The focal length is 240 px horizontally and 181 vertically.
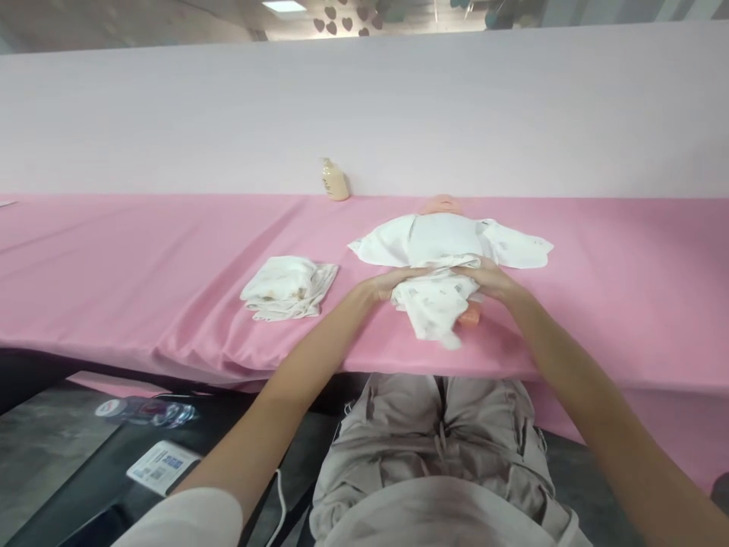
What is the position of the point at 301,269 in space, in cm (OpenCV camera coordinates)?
(-11.3, -1.1, 48.6)

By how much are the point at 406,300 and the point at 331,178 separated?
28.18 inches

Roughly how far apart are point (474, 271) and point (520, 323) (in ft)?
0.398

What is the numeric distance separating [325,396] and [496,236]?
3.298 ft

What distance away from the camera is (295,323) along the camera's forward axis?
43.6 cm

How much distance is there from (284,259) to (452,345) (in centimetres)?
39.2

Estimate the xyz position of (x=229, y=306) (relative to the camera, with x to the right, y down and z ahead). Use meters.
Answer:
(-0.236, 0.080, 0.500)

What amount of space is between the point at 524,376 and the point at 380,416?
28.9 centimetres

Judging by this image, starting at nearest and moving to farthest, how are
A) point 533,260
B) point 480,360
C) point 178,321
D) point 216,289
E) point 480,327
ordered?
point 480,360 → point 480,327 → point 533,260 → point 178,321 → point 216,289

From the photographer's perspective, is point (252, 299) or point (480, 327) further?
point (252, 299)

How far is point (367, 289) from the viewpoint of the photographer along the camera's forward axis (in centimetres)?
38.0

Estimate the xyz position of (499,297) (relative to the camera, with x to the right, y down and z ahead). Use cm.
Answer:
(20.7, 5.0, 33.0)

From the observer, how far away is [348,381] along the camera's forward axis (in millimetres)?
940

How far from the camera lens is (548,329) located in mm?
267

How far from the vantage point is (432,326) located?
0.997 feet

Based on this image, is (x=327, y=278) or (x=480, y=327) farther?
(x=327, y=278)

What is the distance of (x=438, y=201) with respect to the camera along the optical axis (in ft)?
1.887

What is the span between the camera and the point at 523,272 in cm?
44.0

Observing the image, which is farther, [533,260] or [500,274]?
[533,260]

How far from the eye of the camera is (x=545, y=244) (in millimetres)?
473

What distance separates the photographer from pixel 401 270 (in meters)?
0.360

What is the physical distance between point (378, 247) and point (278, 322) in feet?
0.927

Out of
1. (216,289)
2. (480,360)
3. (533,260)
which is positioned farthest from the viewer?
(216,289)
